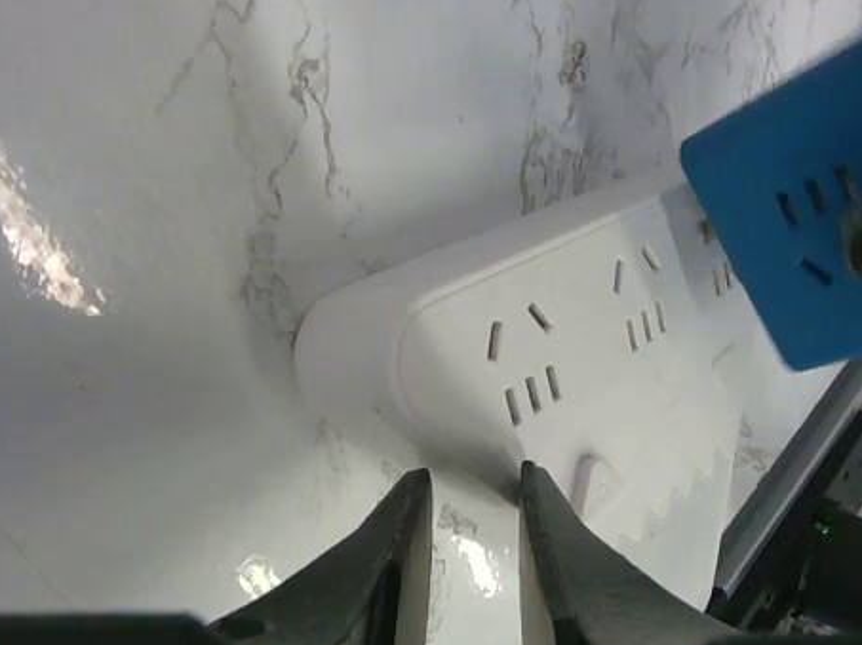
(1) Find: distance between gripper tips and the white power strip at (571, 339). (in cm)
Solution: 3.8cm in a straight line.
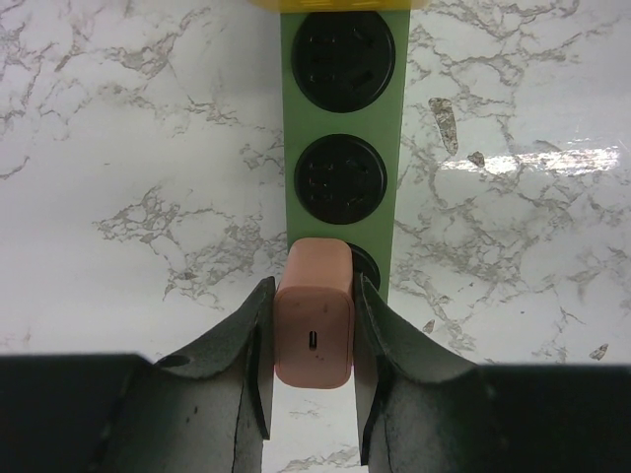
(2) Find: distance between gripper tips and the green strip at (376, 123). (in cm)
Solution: 6.6cm in a straight line.
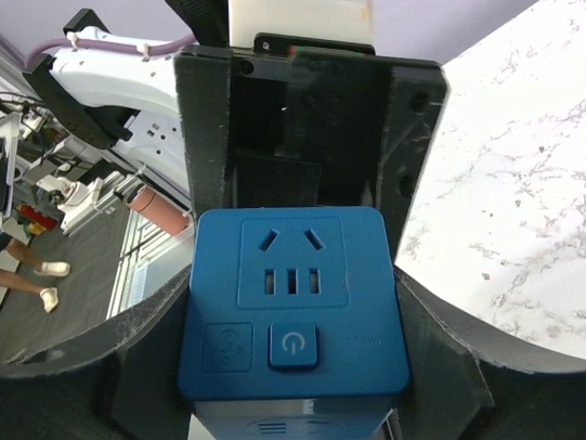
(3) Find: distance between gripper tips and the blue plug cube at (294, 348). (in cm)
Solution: 4.5cm in a straight line.
